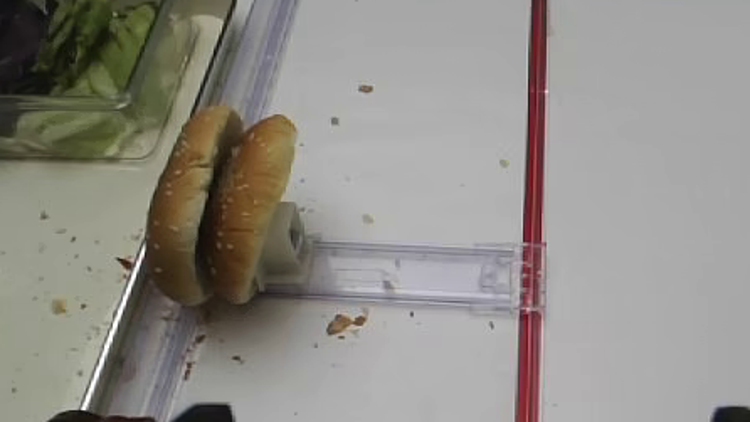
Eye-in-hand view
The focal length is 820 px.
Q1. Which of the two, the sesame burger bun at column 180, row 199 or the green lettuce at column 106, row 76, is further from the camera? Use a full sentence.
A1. Of the sesame burger bun at column 180, row 199 and the green lettuce at column 106, row 76, the one with the larger depth is the green lettuce.

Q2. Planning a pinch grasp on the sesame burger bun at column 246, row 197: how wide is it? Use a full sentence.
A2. Width-wise, the sesame burger bun at column 246, row 197 comes in at 26 mm.

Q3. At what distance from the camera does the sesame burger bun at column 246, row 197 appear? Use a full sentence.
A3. The sesame burger bun at column 246, row 197 appears at a camera distance of 341 mm.

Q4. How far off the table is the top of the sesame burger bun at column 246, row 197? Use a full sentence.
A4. The top of the sesame burger bun at column 246, row 197 is 86 mm above the table.

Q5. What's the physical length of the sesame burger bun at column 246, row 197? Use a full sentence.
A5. The estimate for the length of the sesame burger bun at column 246, row 197 is 80 mm.

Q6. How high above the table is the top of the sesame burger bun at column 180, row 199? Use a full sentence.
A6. Measured up from the table, the highest point of the sesame burger bun at column 180, row 199 is at 93 mm.

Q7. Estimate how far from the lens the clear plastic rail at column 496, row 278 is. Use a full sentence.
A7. In camera coordinates, the clear plastic rail at column 496, row 278 has a depth of 410 mm.

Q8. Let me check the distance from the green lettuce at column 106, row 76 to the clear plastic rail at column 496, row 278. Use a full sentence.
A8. The distance from the green lettuce at column 106, row 76 to the clear plastic rail at column 496, row 278 is 257 mm.

